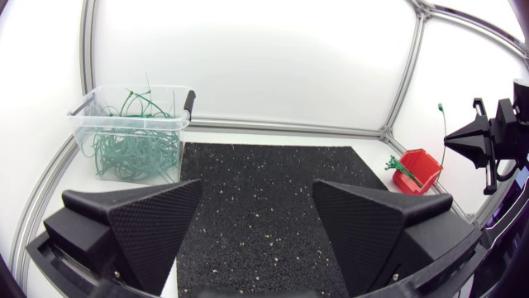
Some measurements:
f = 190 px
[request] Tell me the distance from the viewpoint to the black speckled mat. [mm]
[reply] 322
